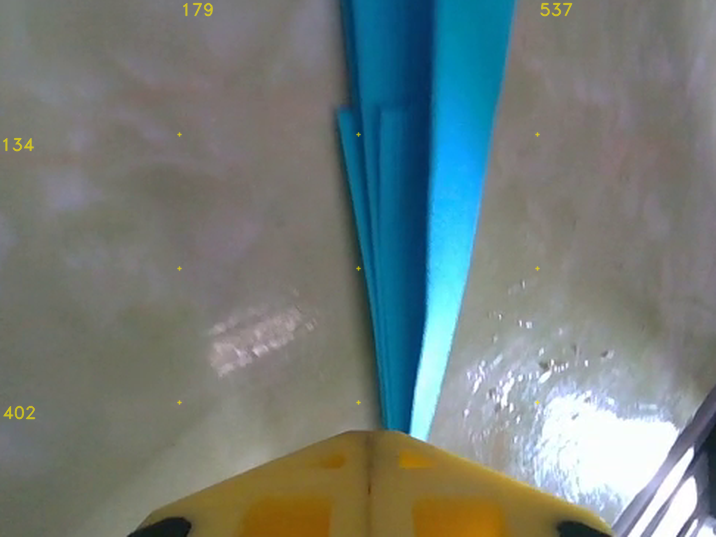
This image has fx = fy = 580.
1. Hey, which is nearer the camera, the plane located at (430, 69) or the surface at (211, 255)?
the surface at (211, 255)
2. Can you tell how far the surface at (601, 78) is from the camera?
0.182m
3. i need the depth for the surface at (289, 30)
0.106m
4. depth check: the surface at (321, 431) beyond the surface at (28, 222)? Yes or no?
yes
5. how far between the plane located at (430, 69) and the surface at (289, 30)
0.034m
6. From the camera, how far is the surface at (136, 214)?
0.093m
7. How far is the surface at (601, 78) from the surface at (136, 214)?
0.153m
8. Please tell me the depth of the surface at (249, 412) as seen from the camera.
0.112m
